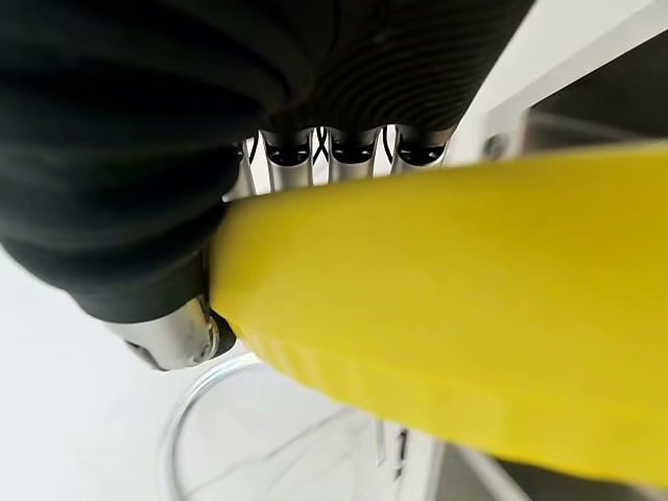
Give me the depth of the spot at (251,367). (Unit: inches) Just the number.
19.1
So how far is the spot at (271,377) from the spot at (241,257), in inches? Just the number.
17.6
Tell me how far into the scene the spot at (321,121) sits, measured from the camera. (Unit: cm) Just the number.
8.9
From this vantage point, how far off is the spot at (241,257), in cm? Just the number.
7.9
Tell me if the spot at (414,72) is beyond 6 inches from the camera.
no
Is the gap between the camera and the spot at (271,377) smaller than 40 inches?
yes
